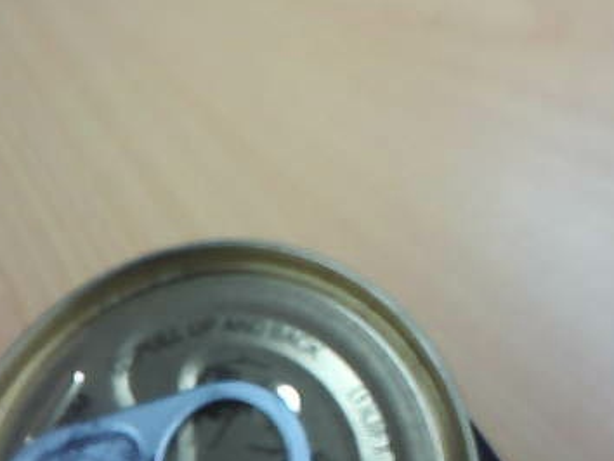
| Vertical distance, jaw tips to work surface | 9.3 centimeters |
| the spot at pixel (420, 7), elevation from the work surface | 0.0 centimeters |
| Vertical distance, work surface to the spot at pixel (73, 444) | 10.4 centimeters |
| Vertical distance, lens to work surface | 18.7 centimeters |
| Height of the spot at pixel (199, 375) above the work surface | 10.3 centimeters |
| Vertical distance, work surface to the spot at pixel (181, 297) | 10.4 centimeters |
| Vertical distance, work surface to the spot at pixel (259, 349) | 10.2 centimeters |
